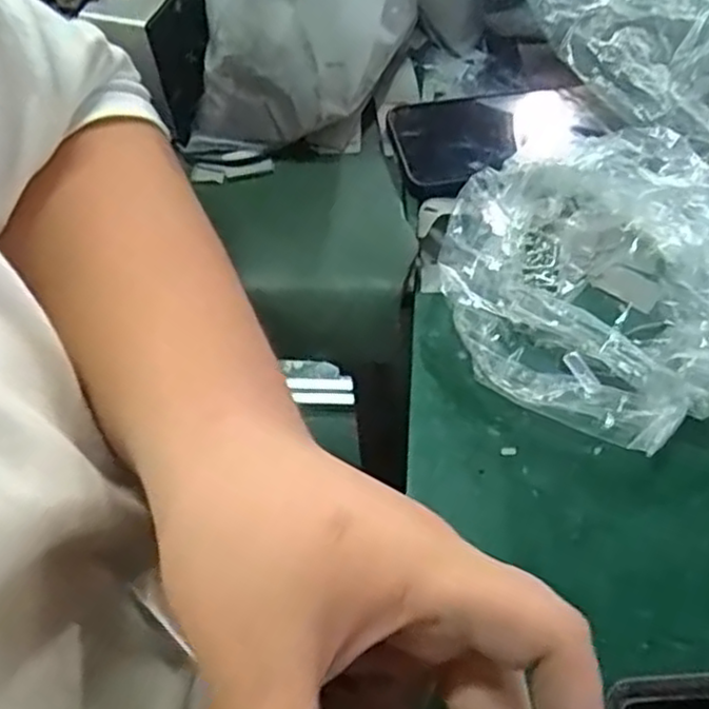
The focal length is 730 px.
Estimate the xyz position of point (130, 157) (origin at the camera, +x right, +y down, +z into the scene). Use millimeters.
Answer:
(-92, -82, 310)

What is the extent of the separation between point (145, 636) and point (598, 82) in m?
0.39

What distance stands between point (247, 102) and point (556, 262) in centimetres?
19.5

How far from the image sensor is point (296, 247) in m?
0.39

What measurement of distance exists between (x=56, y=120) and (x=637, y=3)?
371mm

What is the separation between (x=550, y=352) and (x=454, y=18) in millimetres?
270

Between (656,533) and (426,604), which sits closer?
(426,604)

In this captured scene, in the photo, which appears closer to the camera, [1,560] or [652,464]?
[1,560]

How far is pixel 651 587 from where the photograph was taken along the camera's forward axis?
0.980 feet

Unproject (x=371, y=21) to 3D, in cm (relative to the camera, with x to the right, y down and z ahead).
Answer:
(1.0, -18.9, 40.7)

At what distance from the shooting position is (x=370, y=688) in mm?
212

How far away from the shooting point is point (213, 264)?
11.82 inches

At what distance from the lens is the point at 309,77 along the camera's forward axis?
0.41m

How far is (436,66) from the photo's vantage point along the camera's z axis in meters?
0.49

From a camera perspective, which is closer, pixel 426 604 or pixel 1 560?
pixel 426 604

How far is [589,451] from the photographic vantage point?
0.32 metres

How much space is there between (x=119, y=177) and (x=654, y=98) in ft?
0.99

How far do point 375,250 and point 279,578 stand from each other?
0.25 metres

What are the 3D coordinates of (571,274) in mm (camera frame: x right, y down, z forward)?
(114, -42, 372)

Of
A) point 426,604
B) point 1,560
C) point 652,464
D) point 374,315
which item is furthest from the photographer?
point 374,315

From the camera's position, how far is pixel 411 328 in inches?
14.60

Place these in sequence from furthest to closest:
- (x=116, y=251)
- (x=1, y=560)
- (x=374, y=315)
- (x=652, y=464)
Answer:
(x=374, y=315), (x=652, y=464), (x=116, y=251), (x=1, y=560)

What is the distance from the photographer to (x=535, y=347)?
14.10 inches
